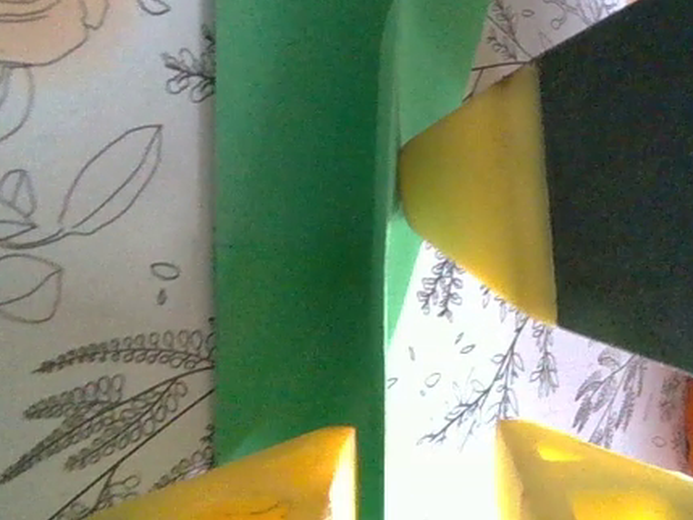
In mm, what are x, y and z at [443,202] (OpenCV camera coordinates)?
(16, -9, 100)

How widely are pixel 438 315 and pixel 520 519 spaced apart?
0.072 meters

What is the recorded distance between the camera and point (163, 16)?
0.098 metres

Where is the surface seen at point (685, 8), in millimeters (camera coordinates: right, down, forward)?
(38, -28, 66)

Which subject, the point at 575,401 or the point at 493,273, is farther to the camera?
the point at 575,401

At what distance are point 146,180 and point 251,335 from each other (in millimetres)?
31

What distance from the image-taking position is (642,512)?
6.9 cm

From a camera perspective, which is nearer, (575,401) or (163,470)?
(163,470)

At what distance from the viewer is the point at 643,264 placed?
7.6cm

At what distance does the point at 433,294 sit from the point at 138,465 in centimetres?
7.1

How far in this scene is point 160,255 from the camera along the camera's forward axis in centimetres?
9.9

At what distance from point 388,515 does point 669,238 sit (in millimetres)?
87

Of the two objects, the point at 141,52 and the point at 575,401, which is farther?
the point at 575,401

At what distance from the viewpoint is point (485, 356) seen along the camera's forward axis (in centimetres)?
15.5

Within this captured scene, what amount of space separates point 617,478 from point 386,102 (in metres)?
0.080

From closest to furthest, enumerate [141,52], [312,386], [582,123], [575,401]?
[582,123] → [141,52] → [312,386] → [575,401]

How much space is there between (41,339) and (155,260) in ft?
0.061

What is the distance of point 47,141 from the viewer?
0.088 m

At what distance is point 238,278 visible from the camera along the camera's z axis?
0.107 metres

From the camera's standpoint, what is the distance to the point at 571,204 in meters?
0.079

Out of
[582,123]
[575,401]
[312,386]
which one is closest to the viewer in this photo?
[582,123]

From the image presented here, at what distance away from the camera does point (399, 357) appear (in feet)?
0.442

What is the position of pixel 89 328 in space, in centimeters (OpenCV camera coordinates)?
(-3.6, 0.9, 9.2)
